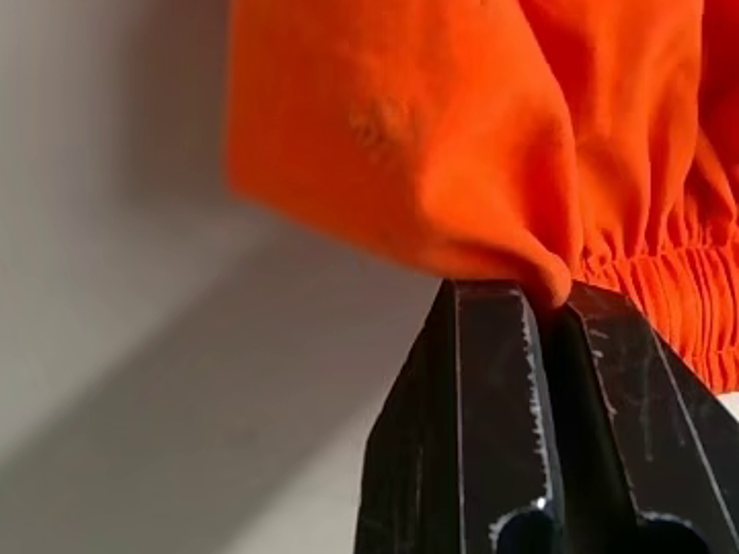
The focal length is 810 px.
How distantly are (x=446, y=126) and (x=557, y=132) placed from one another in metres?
0.01

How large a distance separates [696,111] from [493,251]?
47 mm

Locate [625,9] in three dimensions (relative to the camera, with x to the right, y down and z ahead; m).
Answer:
(0.030, -0.032, 0.092)

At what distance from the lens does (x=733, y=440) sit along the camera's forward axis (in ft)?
0.21

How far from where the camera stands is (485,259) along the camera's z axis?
0.253 ft

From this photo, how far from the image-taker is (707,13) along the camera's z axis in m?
0.11

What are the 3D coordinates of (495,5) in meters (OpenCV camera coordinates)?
(0.012, -0.025, 0.073)

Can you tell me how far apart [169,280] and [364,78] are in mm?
41

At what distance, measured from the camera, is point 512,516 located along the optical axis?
0.188ft

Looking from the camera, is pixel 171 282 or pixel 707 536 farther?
pixel 171 282

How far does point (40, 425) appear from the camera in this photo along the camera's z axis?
0.323ft

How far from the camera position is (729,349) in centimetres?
11.0

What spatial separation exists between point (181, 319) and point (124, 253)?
0.43 inches

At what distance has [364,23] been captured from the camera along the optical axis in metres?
0.07

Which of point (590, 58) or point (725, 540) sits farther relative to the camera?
point (590, 58)

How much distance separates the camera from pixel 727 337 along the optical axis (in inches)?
4.29

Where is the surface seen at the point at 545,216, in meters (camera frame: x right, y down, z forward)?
(0.018, -0.006, 0.081)

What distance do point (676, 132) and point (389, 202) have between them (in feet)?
0.15

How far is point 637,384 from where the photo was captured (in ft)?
0.22

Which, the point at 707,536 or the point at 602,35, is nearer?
the point at 707,536

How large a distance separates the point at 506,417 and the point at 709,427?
17 mm
